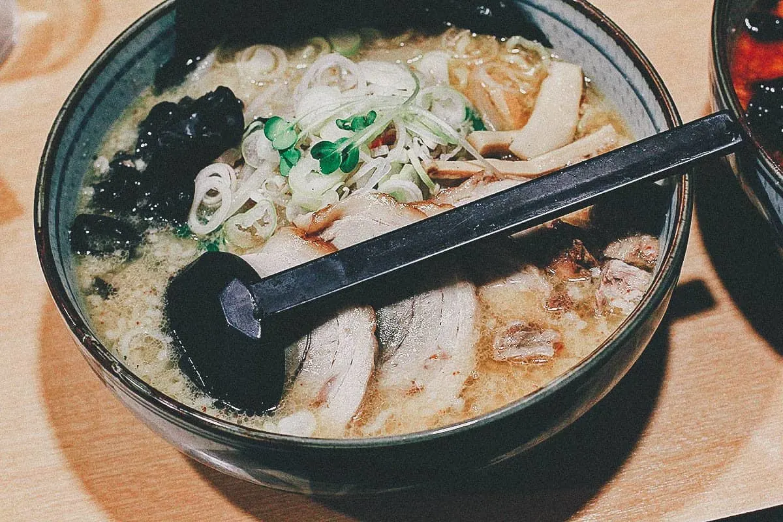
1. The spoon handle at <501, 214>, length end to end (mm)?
about 149 mm
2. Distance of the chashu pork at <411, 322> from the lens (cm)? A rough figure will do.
about 36 cm
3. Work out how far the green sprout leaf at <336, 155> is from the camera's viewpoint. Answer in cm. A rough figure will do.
about 39 cm
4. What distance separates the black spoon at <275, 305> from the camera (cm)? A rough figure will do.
about 34 cm
